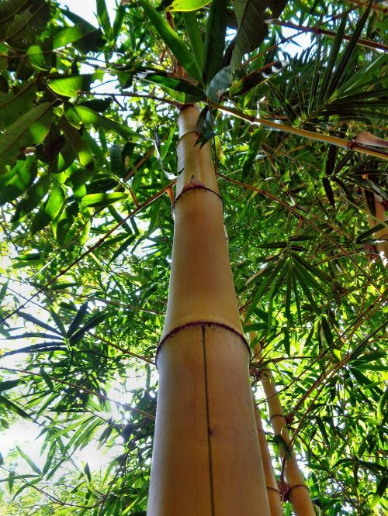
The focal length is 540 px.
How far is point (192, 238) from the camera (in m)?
0.852
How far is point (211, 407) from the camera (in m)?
0.646
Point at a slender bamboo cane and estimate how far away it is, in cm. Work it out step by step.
Position in the image: (286, 448)
Endpoints: (252, 331), (305, 514)
Apparent size = √((305 - 252)² + (514 - 331)²) = 191 px
Physical size ≈ 54.1 cm
Distance = focal length × physical size / apparent size = 540 × 54.1 / 191 = 153.0 cm
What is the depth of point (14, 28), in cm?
88.0
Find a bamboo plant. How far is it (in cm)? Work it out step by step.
Position in the image: (203, 360)
Endpoints: (191, 106), (209, 515)
Apparent size = √((209 - 191)² + (515 - 106)²) = 409 px
Physical size ≈ 51.9 cm
Distance = focal length × physical size / apparent size = 540 × 51.9 / 409 = 68.5 cm
